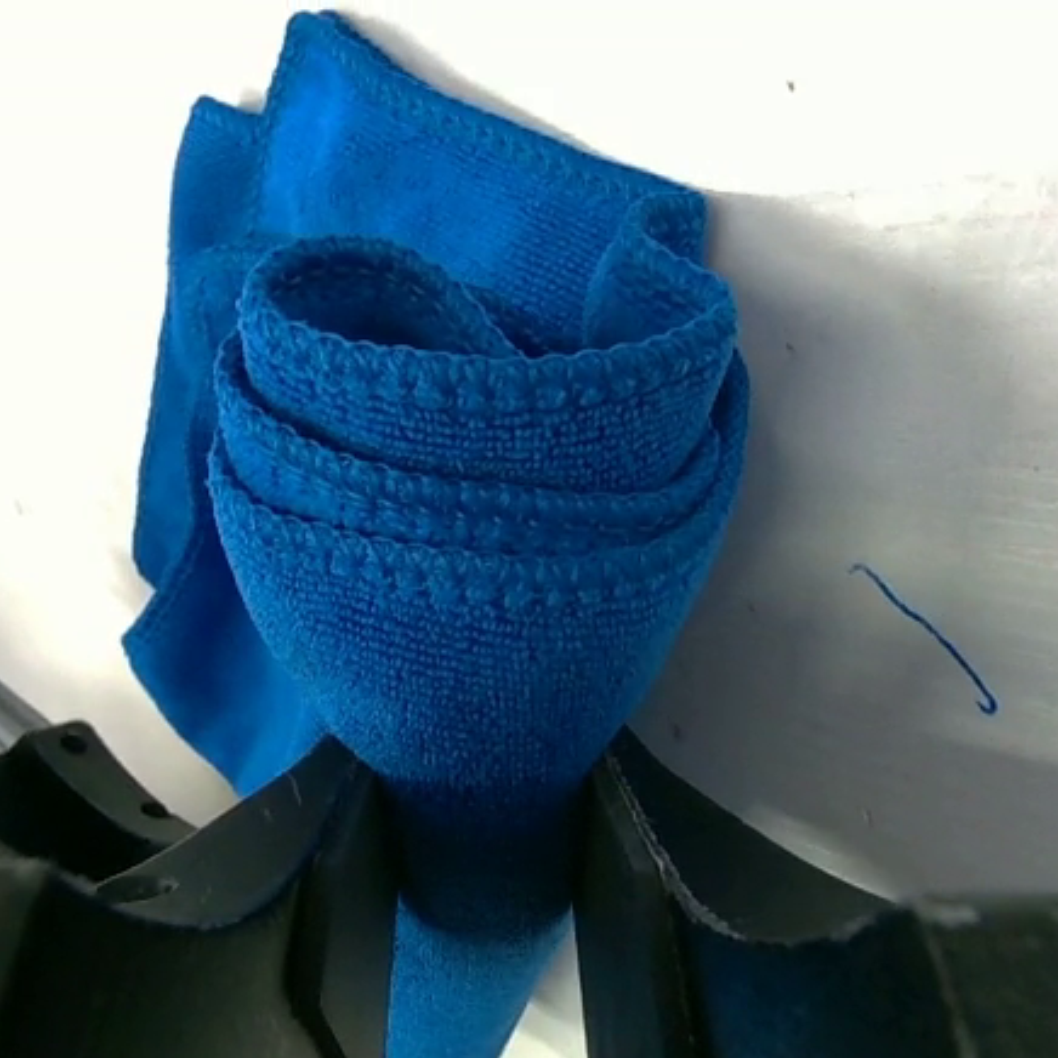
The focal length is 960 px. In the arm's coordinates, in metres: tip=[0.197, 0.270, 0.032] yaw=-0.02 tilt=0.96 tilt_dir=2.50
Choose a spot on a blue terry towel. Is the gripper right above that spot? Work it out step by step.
Blue terry towel: at (445, 435)
Where the gripper would land: (591, 669)
Offset right in the picture ≈ 0.032 m (measured parallel to the ground, though from here the point appears left of the landing spot)
Offset up in the picture ≈ 0.053 m
Picture right, in the arm's axes = (cos(yaw), sin(yaw)) = (cos(-0.02), sin(-0.02)) = (1.000, -0.020)
Picture up, in the arm's axes = (-sin(yaw), cos(yaw)) = (0.020, 1.000)
Move = offset right · picture right + offset up · picture up = 0.032 · (1.000, -0.020) + 0.053 · (0.020, 1.000) = (0.033, 0.052) m
New position = tip + move = (0.197, 0.270) + (0.033, 0.052) = (0.230, 0.322) m
Length of the move = √(0.033² + 0.052²) = 0.062 m
Lined up (within 0.02 m)? 0.062 ≥ 0.02, so no
